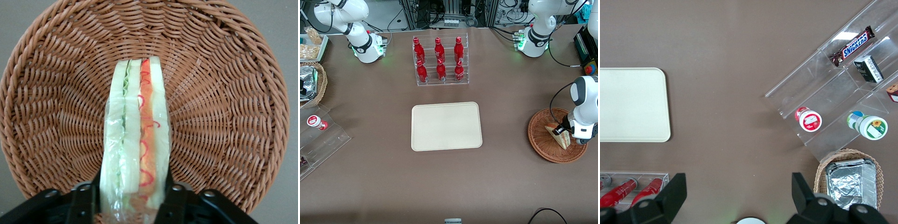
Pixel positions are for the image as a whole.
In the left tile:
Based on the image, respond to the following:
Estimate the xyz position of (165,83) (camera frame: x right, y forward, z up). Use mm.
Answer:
(18, 212, 36)

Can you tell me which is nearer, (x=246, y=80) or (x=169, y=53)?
(x=246, y=80)

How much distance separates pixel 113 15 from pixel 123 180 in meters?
0.154

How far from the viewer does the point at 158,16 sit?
0.180 metres

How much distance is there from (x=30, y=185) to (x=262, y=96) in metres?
0.264

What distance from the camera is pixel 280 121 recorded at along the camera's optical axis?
0.567ft

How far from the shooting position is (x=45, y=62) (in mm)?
186

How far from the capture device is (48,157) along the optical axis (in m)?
0.221

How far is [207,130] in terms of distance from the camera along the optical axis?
0.725 ft

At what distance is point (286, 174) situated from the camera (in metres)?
0.243

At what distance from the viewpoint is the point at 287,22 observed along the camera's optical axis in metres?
0.206

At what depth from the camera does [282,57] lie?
0.213 meters

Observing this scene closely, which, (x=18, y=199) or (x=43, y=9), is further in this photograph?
(x=18, y=199)

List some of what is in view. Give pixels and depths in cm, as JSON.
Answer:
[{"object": "sandwich", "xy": [134, 148], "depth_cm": 13.1}]

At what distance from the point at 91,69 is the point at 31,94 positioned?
0.226 ft

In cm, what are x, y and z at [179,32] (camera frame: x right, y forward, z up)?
(3.1, 19.3, 8.8)

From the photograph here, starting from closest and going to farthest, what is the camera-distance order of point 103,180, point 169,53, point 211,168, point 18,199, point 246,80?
point 103,180 < point 246,80 < point 169,53 < point 211,168 < point 18,199

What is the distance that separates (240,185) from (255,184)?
17 millimetres
